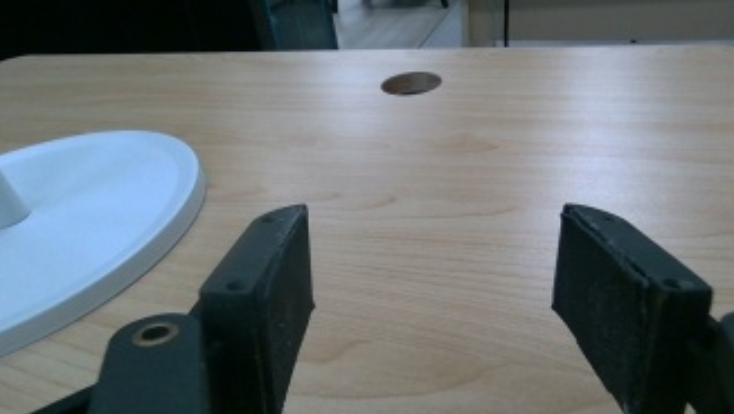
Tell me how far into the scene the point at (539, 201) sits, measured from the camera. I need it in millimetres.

~246 mm

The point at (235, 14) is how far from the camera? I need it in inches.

~59.1 in

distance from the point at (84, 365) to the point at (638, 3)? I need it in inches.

~58.2 in

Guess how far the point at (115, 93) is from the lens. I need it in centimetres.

~48.2 cm

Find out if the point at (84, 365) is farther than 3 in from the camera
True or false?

true

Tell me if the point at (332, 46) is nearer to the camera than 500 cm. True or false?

true

